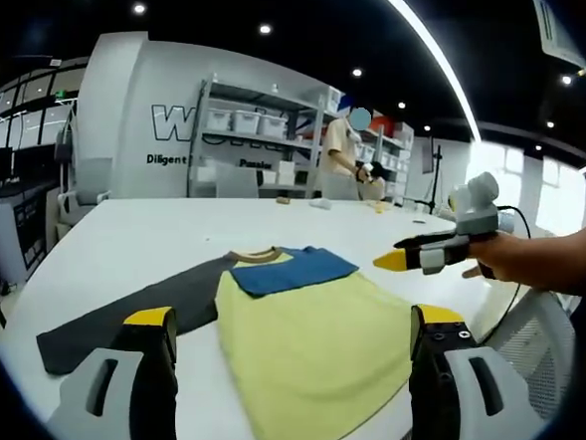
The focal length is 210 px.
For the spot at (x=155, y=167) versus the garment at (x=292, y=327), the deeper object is the spot at (x=155, y=167).
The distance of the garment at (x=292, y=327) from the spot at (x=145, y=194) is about 9 ft.
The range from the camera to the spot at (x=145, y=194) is 7 ft.
